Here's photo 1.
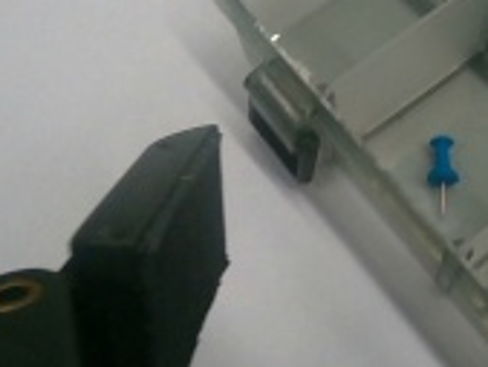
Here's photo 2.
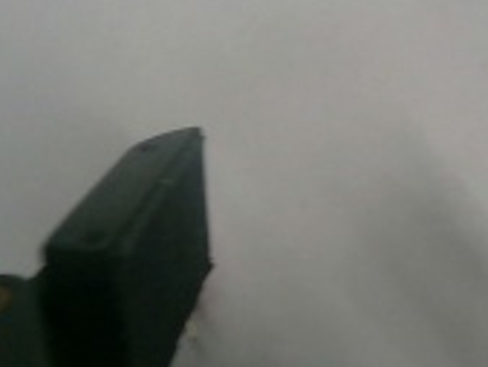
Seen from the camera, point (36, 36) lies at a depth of 16 centimetres.
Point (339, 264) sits 14 centimetres from the camera.
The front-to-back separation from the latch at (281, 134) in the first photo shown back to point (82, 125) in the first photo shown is 4 centimetres.
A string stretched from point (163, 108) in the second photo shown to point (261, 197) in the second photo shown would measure 3 centimetres.
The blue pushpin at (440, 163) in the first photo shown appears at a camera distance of 17 centimetres.
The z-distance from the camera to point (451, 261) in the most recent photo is 13 centimetres.
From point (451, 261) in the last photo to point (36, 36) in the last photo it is 11 centimetres.
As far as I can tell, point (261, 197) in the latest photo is 14 centimetres from the camera.
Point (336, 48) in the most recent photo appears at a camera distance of 15 centimetres.
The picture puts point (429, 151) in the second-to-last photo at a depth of 18 centimetres.
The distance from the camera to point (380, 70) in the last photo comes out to 14 centimetres.
